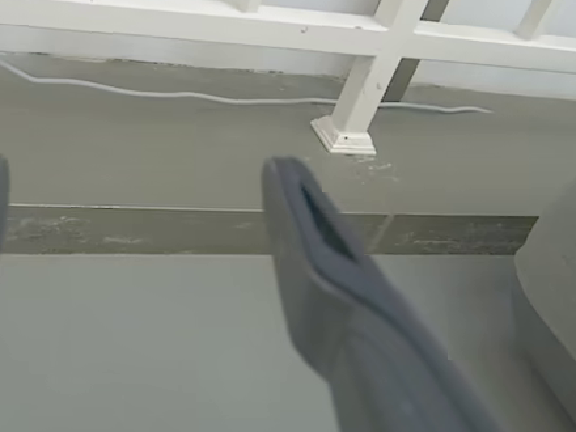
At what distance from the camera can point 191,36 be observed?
71.6 centimetres

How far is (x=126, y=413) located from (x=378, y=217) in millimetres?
397

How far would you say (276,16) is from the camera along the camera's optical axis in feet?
2.46

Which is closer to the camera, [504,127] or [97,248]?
[97,248]

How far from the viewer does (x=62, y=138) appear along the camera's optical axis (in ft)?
2.45

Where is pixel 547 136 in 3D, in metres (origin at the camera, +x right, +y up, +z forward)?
(0.398, 0.130, 1.144)

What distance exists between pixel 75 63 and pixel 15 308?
1.349 ft

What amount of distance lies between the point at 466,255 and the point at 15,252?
588 millimetres

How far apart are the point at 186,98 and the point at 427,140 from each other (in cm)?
35.9

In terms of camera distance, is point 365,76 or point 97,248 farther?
point 365,76

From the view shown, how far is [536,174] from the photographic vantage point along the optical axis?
103.5cm

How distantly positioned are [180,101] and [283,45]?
191mm

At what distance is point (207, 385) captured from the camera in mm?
651

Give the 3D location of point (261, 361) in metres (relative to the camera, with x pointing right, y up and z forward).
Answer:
(-0.030, -0.149, 0.697)

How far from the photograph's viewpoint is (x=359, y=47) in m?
0.82

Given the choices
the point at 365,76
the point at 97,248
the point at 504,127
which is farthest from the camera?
the point at 504,127

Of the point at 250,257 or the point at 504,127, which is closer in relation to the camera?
the point at 250,257

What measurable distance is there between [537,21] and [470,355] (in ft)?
1.41

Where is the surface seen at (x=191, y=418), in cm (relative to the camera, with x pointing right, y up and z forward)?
(-9.0, -18.8, 61.9)

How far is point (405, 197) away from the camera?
88.4cm

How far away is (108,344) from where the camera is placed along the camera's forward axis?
2.100 ft

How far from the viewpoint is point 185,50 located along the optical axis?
3.200ft

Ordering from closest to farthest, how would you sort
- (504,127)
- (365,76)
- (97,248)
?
(97,248) < (365,76) < (504,127)
